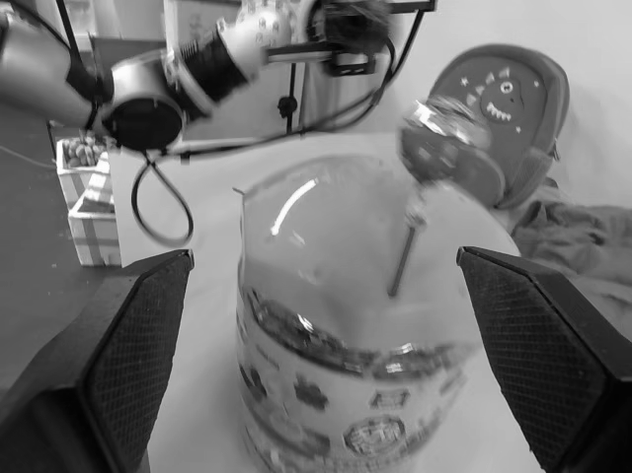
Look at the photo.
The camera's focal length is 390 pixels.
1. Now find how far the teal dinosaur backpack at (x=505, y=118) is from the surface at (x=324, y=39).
522 mm
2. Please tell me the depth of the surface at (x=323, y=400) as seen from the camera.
182 mm
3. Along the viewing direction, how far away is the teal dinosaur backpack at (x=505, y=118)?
669 mm
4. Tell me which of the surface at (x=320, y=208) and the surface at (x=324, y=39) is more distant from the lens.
the surface at (x=324, y=39)
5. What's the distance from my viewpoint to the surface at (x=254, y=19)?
319 mm
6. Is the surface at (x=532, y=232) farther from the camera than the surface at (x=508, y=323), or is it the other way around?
the surface at (x=532, y=232)
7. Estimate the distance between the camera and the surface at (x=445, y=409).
212 mm
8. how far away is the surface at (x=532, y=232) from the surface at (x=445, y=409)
440 mm
